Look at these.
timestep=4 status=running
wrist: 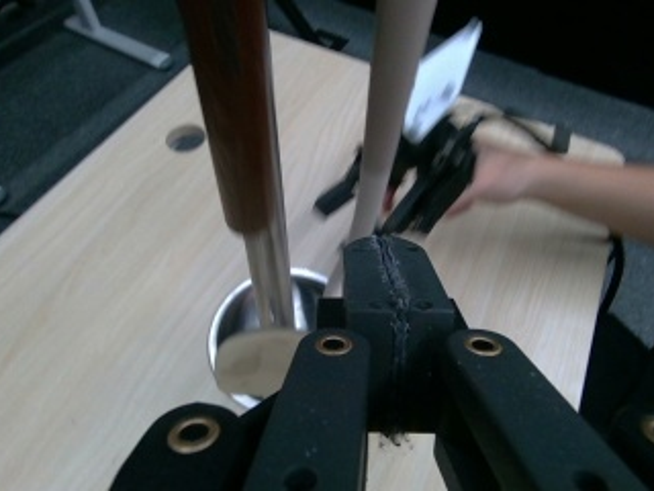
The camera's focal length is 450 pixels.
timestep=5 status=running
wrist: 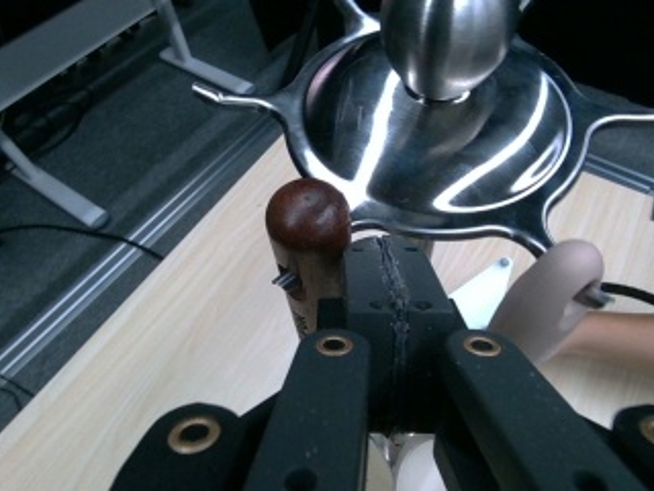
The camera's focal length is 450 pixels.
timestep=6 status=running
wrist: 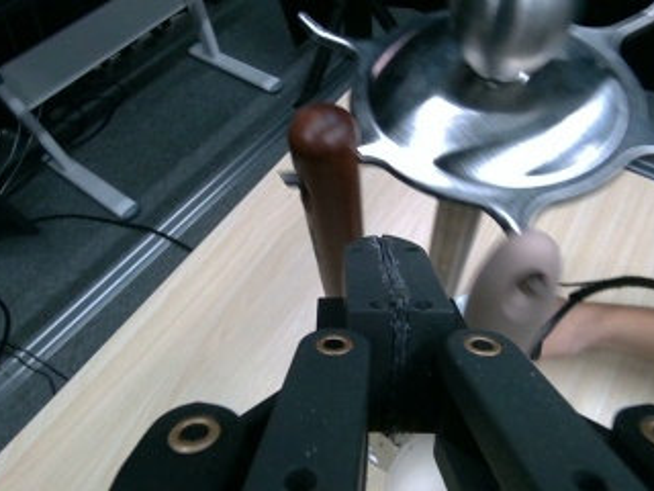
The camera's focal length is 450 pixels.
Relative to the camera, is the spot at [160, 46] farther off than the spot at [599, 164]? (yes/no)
yes

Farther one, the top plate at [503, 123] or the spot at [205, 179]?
the spot at [205, 179]

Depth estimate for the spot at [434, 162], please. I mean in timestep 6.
5.1 inches

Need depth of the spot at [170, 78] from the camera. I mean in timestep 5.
73.0 inches

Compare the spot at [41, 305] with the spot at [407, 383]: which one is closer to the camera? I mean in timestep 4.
the spot at [407, 383]

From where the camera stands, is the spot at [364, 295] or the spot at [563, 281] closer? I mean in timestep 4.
the spot at [364, 295]

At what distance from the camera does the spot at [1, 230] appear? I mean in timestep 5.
59.1 inches

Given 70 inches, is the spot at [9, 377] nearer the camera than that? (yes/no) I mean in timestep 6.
yes

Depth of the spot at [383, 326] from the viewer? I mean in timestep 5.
3.2 inches

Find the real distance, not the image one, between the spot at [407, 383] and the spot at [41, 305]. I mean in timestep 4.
18.5 inches

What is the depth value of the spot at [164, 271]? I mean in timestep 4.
18.4 inches

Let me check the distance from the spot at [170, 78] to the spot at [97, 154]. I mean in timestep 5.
17.9 inches

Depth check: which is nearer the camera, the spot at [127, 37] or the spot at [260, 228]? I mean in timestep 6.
the spot at [260, 228]

